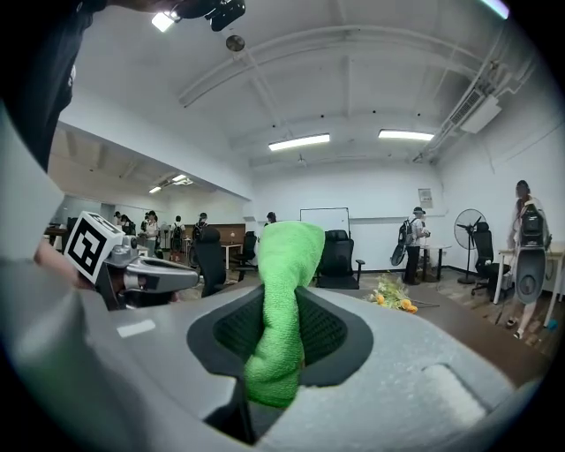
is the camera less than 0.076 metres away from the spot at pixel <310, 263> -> Nope.
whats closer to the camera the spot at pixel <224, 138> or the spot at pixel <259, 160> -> The spot at pixel <224, 138>.
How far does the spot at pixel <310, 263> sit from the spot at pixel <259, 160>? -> 4.12 metres.
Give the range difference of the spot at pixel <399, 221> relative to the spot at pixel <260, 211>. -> -1.26 metres.
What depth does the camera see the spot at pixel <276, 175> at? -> 3.94 metres.
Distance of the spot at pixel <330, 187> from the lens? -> 3.41 metres.
